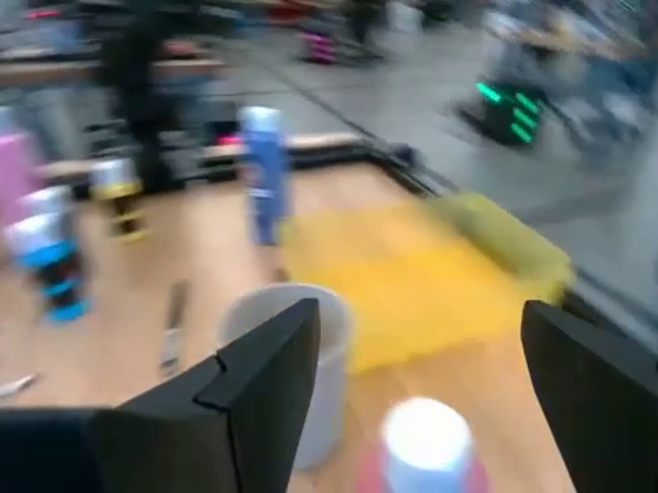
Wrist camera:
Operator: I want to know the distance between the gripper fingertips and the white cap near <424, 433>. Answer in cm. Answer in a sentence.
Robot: From the fingertips, the distance to the white cap near <424, 433> comes to 6.1 cm.
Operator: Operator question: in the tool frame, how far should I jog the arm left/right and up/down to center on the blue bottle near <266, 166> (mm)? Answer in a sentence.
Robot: Move the gripper 146 mm to the left and 41 mm down.
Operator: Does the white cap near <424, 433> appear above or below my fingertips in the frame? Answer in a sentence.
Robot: The white cap near <424, 433> appears below the fingertips in the frame.
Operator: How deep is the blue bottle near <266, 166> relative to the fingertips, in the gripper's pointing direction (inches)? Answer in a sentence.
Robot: Moving straight along its axis, the tool tip reaches the level of the blue bottle near <266, 166> after 16.2 in.
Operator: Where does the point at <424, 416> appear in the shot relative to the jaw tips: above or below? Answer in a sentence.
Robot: The point at <424, 416> appears below the jaw tips in the shot.
